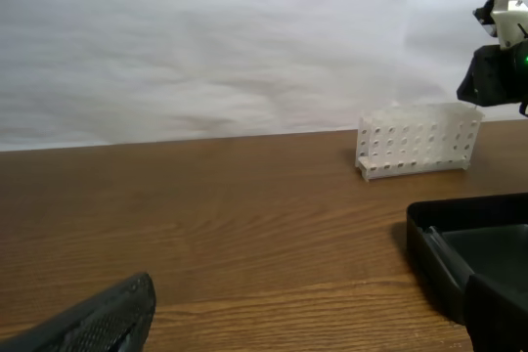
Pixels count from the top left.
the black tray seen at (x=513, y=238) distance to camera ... 0.367 m
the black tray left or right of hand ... right
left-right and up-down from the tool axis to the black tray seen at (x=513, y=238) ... 0.227 m right, 0.153 m down
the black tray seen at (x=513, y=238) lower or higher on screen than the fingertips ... higher
